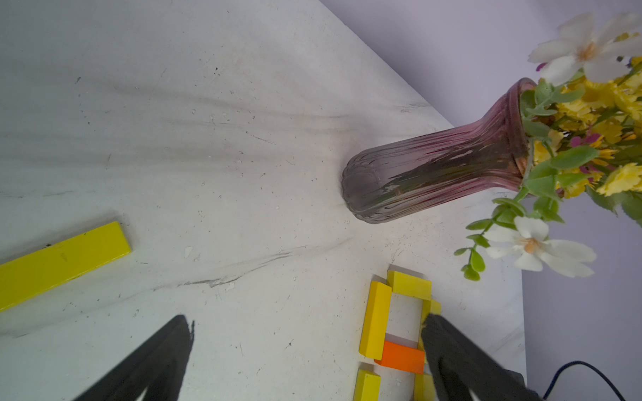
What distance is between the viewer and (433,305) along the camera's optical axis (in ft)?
1.371

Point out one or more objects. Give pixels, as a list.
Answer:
- ribbed purple glass vase [435,172]

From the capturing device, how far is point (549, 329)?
0.627 metres

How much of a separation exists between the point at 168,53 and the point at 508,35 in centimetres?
52.2

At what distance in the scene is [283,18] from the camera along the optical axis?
13.97 inches

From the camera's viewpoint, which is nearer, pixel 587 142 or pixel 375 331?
pixel 587 142

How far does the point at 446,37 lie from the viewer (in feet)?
1.407

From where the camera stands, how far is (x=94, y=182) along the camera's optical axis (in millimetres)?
206

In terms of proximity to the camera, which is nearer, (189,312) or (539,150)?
(539,150)

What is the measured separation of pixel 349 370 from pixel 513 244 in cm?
26.3

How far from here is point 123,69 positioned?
0.757ft

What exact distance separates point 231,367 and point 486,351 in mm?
520

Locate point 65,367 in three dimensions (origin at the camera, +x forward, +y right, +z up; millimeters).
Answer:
(180, -201, -123)

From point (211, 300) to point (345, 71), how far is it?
38.5cm

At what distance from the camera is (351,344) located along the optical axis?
0.327 meters

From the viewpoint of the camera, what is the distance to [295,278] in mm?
299

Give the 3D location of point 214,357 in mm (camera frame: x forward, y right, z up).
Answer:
(236, -106, -146)

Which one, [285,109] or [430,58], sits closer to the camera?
[285,109]
